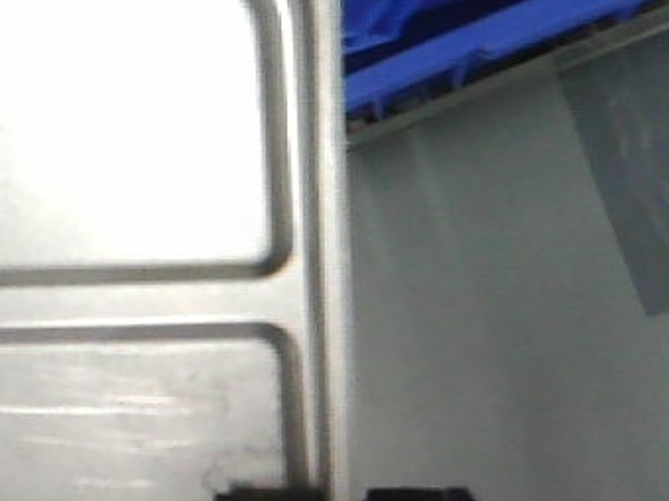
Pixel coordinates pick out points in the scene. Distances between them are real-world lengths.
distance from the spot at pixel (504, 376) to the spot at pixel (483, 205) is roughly 18.3 centimeters
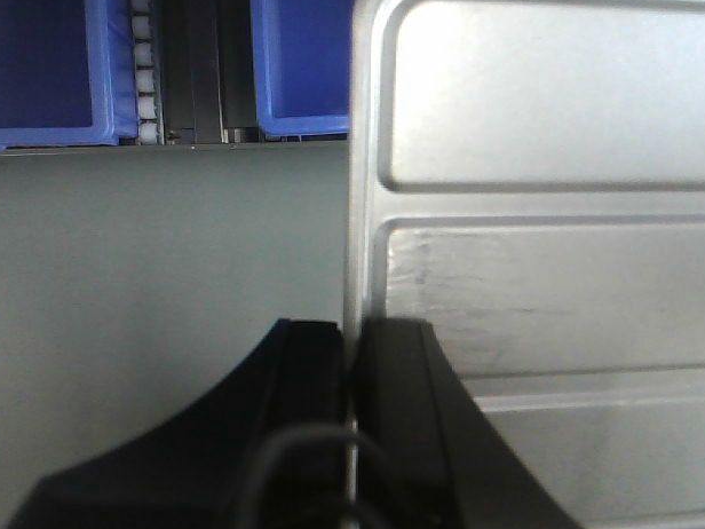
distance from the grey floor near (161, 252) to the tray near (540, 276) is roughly 86.8 centimeters
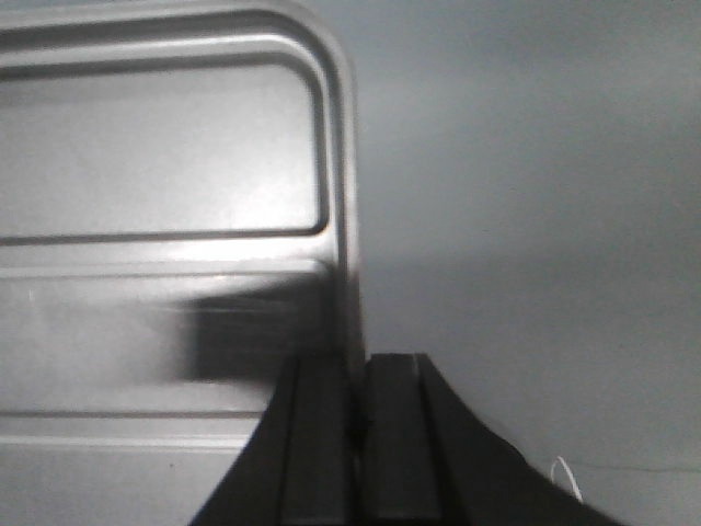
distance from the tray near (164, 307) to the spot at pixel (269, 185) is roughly 4.4 centimeters
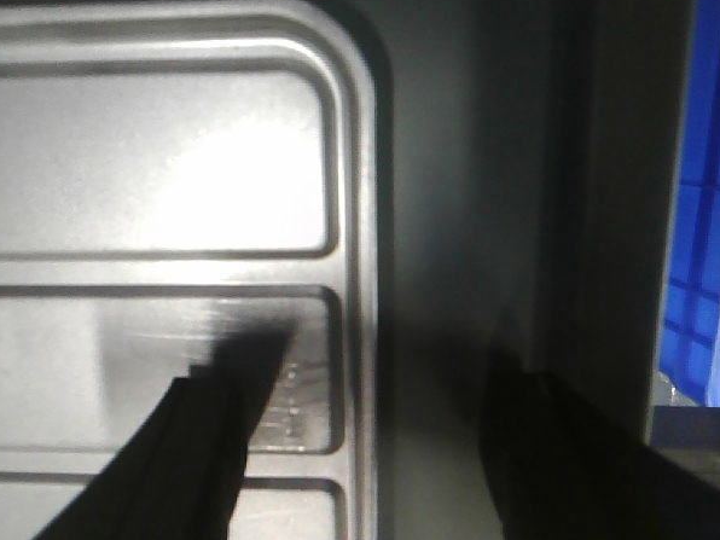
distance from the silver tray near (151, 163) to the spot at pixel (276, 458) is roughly 6.9 centimeters
